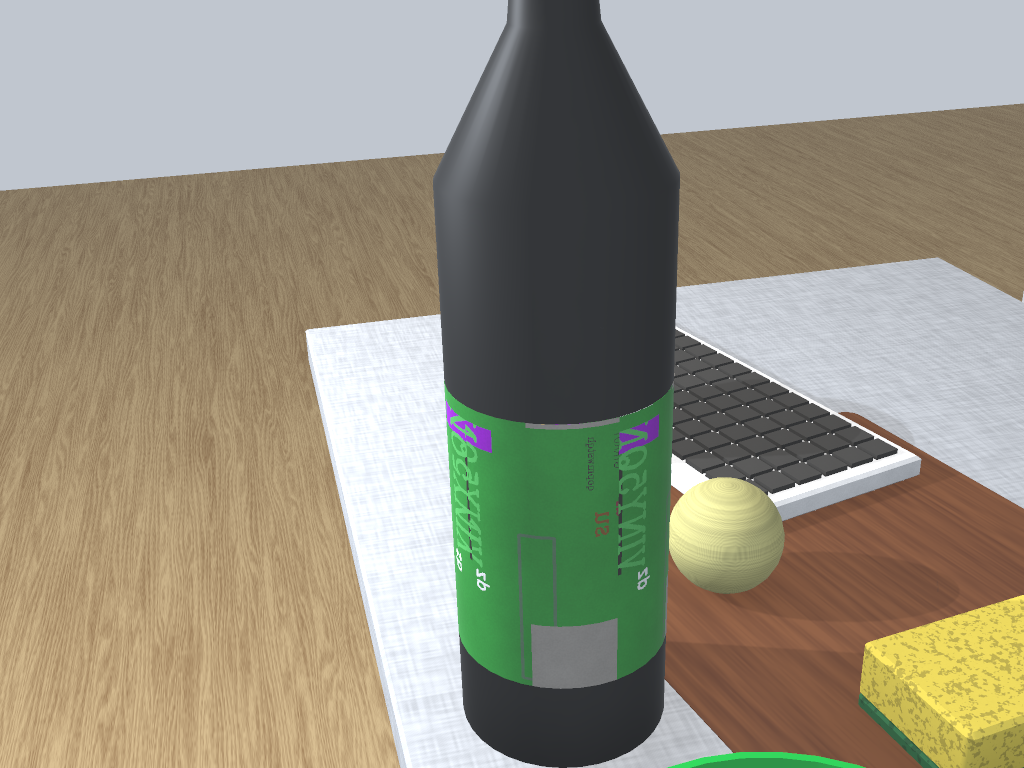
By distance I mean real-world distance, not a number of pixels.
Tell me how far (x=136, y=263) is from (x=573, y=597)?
3.502 meters

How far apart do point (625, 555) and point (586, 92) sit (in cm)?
17.0

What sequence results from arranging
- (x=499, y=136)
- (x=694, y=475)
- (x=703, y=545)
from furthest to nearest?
1. (x=694, y=475)
2. (x=703, y=545)
3. (x=499, y=136)

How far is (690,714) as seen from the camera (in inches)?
19.67

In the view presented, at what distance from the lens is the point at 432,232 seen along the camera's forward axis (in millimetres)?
3904

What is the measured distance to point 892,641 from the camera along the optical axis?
48.7 centimetres

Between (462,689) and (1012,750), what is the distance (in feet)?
0.723

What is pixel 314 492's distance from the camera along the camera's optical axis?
2.321 metres

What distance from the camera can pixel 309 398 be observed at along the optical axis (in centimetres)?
272.7

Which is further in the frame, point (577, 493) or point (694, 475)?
point (694, 475)

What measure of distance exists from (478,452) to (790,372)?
0.446 m

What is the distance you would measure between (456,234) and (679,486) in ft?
1.027

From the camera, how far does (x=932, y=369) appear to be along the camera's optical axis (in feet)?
2.685

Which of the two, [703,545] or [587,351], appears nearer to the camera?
[587,351]

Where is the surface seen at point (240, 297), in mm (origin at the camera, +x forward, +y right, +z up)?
(3375, -785, 250)

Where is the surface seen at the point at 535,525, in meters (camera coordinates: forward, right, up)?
(0.427, 0.009, -0.052)

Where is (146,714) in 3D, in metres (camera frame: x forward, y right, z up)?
(1.728, -0.541, -0.489)

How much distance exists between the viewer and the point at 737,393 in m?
0.751

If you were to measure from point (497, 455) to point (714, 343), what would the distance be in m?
0.481

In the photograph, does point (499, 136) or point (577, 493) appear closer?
point (499, 136)

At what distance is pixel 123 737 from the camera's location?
1684 millimetres

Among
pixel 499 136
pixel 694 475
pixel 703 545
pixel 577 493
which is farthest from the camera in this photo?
pixel 694 475

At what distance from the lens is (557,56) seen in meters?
0.380
